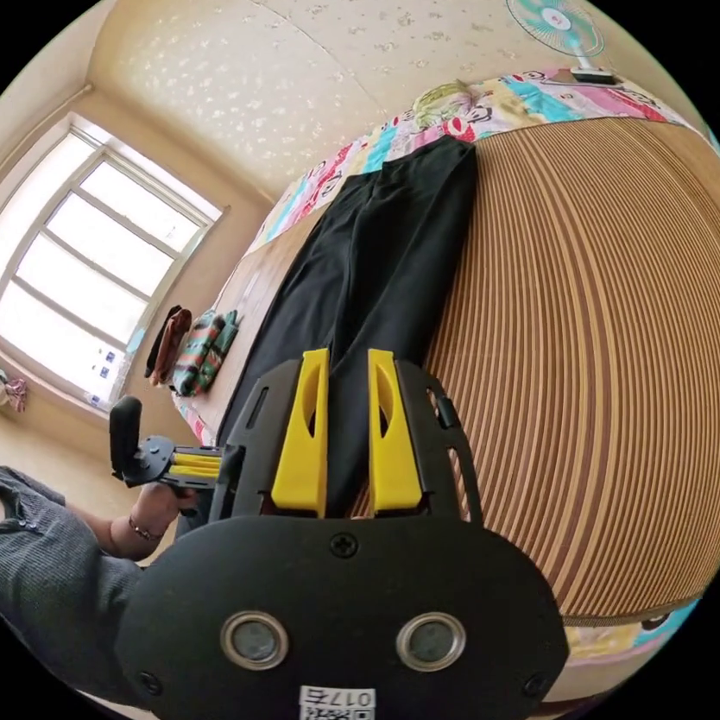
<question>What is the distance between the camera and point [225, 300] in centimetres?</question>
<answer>108.0</answer>
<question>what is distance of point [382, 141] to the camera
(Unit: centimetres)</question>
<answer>83.0</answer>
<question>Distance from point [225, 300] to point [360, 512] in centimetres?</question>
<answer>117.7</answer>
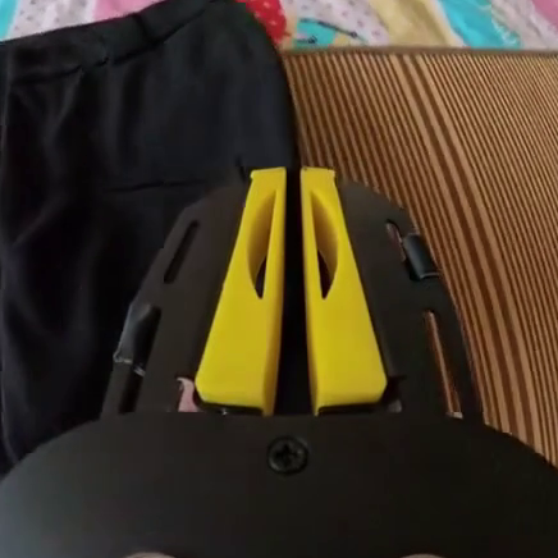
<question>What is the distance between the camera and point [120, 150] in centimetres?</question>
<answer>25.2</answer>
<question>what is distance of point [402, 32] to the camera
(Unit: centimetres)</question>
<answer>32.1</answer>
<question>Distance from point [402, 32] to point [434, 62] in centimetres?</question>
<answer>5.1</answer>
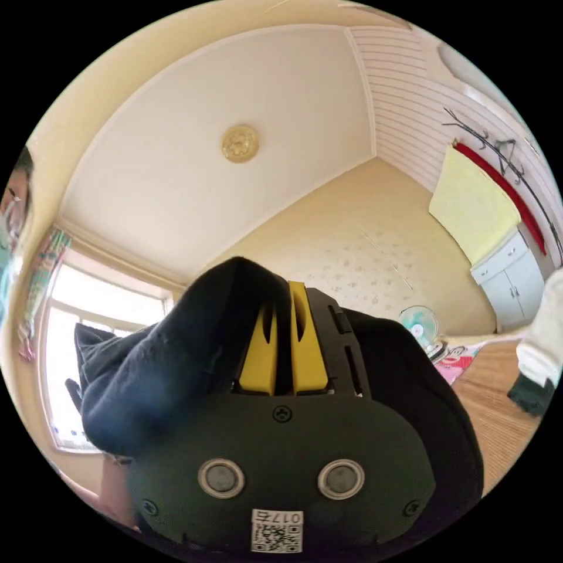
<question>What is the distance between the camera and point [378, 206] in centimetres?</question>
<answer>161.1</answer>
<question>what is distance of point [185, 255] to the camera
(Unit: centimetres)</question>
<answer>221.7</answer>
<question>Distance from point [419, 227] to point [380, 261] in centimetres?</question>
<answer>63.0</answer>
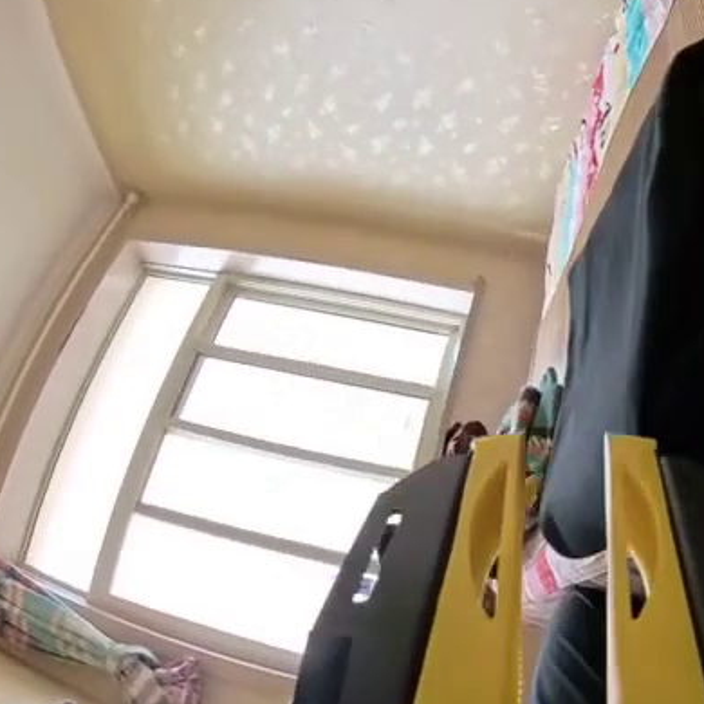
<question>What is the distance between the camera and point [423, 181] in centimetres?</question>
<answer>230.6</answer>
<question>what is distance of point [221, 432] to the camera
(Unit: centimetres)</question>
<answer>246.6</answer>
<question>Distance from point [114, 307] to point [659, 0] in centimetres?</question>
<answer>298.1</answer>
